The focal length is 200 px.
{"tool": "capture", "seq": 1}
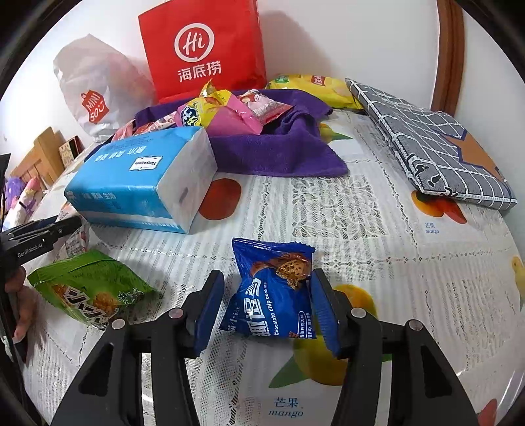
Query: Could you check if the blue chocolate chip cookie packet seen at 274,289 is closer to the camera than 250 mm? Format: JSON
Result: {"answer": true}
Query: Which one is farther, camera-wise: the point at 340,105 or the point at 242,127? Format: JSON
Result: {"answer": "point at 340,105"}
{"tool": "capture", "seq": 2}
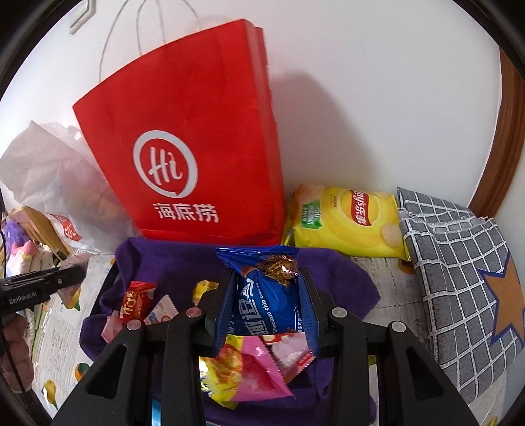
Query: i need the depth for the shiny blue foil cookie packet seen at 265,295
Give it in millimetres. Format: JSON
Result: {"answer_mm": 99}
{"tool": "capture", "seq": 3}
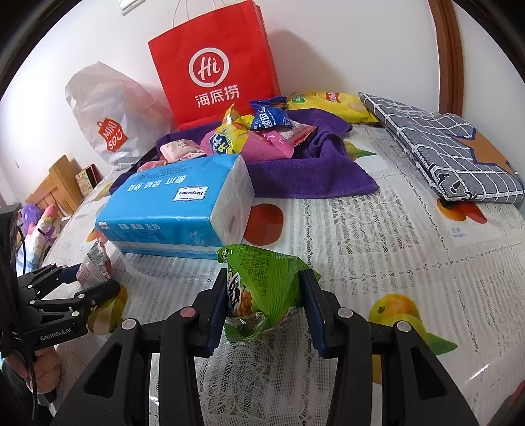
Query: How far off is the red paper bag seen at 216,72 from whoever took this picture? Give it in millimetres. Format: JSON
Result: {"answer_mm": 291}
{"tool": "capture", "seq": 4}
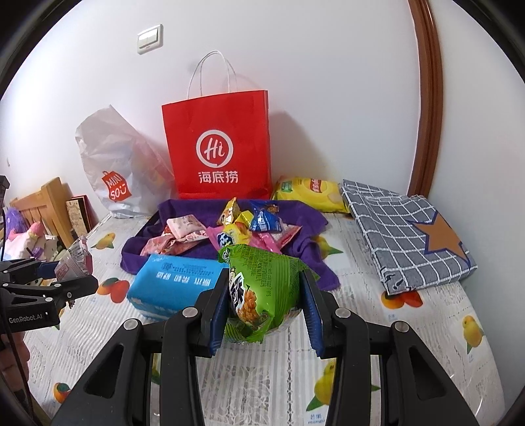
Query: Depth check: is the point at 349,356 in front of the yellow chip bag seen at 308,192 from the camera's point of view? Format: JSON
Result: {"answer": true}
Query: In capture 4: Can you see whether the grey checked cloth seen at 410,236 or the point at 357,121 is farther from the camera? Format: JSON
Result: {"answer": "point at 357,121"}
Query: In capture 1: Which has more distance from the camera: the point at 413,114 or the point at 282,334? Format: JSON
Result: {"answer": "point at 413,114"}
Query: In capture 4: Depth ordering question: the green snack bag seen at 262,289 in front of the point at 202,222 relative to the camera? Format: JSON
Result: {"answer": true}
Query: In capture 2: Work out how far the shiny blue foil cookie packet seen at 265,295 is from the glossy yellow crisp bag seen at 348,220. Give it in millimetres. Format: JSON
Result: {"answer_mm": 197}
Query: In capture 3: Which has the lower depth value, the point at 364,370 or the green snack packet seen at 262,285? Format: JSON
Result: {"answer": "point at 364,370"}
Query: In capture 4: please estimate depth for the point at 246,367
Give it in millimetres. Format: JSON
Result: {"answer_mm": 191}
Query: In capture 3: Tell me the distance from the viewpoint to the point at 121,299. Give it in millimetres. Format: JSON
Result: {"answer_mm": 151}
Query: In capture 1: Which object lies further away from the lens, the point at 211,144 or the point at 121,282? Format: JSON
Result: {"answer": "point at 211,144"}
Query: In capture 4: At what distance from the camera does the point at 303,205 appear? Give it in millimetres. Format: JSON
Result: {"answer_mm": 424}
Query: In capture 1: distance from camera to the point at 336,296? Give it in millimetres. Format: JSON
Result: {"answer_mm": 86}
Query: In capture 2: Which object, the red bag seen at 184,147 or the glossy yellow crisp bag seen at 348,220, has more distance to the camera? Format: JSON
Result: {"answer": "glossy yellow crisp bag"}
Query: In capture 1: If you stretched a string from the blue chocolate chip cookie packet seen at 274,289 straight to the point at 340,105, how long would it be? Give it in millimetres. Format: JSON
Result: {"answer_mm": 355}
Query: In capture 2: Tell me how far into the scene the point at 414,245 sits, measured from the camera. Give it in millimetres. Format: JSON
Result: {"answer_mm": 200}
